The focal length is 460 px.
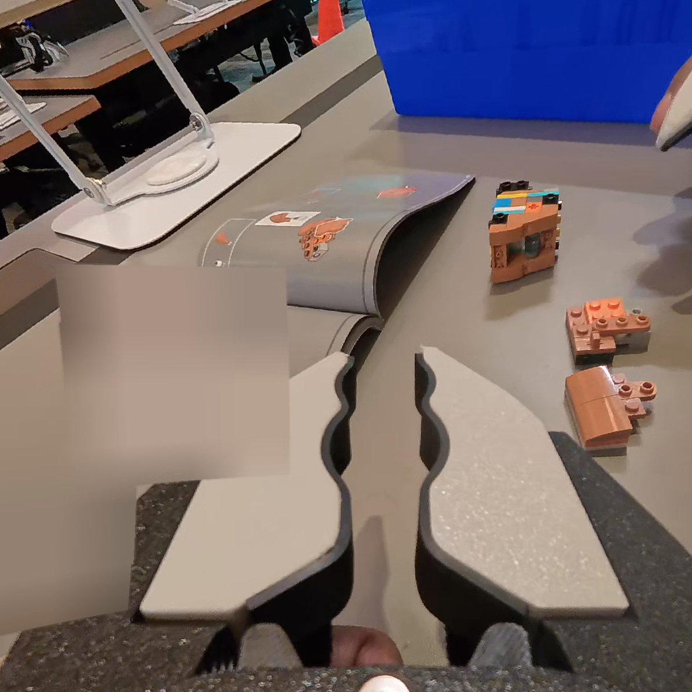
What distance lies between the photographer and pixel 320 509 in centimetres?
7.6

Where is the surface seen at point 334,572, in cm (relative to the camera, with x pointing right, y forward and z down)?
(-0.1, 6.8, 3.5)

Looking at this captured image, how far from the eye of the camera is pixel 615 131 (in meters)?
0.337

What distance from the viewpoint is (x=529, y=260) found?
248 millimetres

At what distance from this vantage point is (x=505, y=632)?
0.055 meters

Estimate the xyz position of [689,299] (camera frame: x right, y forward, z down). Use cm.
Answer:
(16.5, 21.0, -2.2)

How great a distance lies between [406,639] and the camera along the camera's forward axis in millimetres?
143

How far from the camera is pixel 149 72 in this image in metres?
1.848

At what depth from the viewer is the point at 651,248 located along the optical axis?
0.242 m

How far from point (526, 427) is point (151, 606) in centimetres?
7.2

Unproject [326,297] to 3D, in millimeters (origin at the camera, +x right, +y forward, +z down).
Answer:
(-9, 260, -25)

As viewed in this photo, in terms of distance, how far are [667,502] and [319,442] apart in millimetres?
136

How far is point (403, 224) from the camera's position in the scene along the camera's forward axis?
32.6 centimetres

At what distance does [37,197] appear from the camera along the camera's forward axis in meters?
1.551
